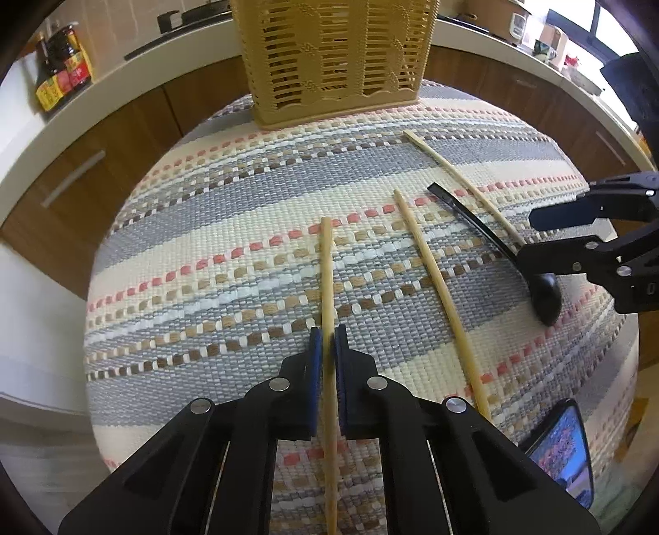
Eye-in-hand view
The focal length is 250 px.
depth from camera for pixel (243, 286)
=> 143 millimeters
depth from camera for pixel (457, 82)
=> 353 millimeters
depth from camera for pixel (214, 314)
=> 136 millimeters
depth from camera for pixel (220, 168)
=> 187 millimeters
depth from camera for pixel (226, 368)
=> 123 millimeters
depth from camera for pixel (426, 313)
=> 134 millimeters
